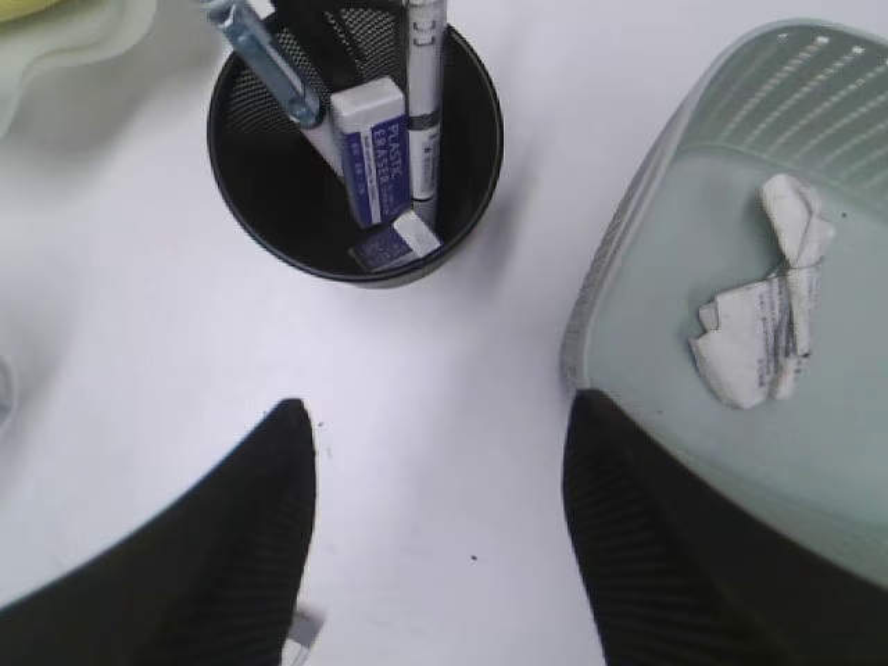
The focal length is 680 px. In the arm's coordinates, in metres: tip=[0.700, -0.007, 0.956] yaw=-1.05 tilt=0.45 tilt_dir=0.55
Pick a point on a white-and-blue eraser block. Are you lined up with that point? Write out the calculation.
White-and-blue eraser block: pixel (376, 149)
Where the gripper would land: (439, 377)
Error right in the image ≈ -0.018 m
Error up in the image ≈ 0.075 m
Image right, in the arm's axes = (cos(yaw), sin(yaw)) = (cos(-1.05), sin(-1.05)) = (0.498, -0.867)
Image up, in the arm's axes = (-sin(yaw), cos(yaw)) = (0.867, 0.498)
Move = error right × image right + error up × image up = -0.018 × (0.498, -0.867) + 0.075 × (0.867, 0.498) = (0.056, 0.053) m
Target = tip + move = (0.700, -0.007) + (0.056, 0.053) = (0.756, 0.046) m
Length of the move = √(0.056² + 0.053²) = 0.077 m
Lined up (within 0.02 m)? 0.077 ≥ 0.02, so no
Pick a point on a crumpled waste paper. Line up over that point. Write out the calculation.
Crumpled waste paper: pixel (763, 311)
Where the gripper would land: (439, 377)
Error right in the image ≈ 0.131 m
Error up in the image ≈ 0.026 m
Image right, in the arm's axes = (cos(yaw), sin(yaw)) = (cos(-1.05), sin(-1.05)) = (0.498, -0.867)
Image up, in the arm's axes = (-sin(yaw), cos(yaw)) = (0.867, 0.498)
Move = error right × image right + error up × image up = 0.131 × (0.498, -0.867) + 0.026 × (0.867, 0.498) = (0.088, -0.101) m
Target = tip + move = (0.700, -0.007) + (0.088, -0.101) = (0.788, -0.108) m
Length of the move = √(0.088² + (-0.101)²) = 0.134 m
Lined up to begin with (within 0.02 m)? 0.134 ≥ 0.02, so no
